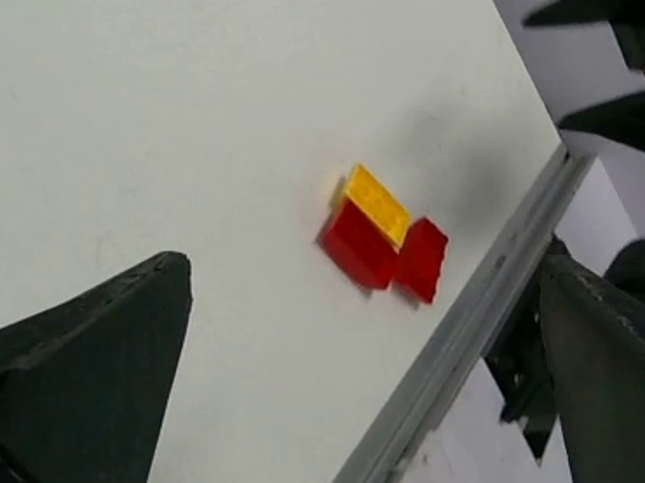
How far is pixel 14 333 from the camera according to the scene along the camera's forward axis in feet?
0.34

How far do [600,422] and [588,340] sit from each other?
0.51 inches

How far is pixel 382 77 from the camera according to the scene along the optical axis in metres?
0.57

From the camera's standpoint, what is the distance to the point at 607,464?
101 millimetres

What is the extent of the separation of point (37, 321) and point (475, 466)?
0.50 m

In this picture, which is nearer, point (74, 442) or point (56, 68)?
point (74, 442)

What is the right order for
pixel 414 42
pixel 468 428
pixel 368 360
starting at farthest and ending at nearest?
pixel 414 42, pixel 468 428, pixel 368 360

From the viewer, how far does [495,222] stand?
649mm

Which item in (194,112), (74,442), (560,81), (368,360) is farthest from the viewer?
(560,81)

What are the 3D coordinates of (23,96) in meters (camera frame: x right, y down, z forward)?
(-0.153, -0.075, 0.360)

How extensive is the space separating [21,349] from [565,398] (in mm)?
91

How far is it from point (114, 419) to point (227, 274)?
31.1 centimetres

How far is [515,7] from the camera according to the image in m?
0.79

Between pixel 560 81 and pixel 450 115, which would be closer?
pixel 450 115

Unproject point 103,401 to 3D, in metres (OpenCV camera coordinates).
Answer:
(-0.034, 0.025, 0.112)

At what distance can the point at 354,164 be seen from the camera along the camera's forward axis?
1.716ft

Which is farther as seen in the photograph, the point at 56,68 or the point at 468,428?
the point at 468,428

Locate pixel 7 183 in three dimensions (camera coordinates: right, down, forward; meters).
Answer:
(-0.153, -0.029, 0.347)

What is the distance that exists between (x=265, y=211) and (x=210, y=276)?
6.3cm

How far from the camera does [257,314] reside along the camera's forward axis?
43.5 centimetres

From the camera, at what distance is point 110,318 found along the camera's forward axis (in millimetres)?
113

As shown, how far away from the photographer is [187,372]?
0.40 metres

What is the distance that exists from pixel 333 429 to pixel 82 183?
222mm
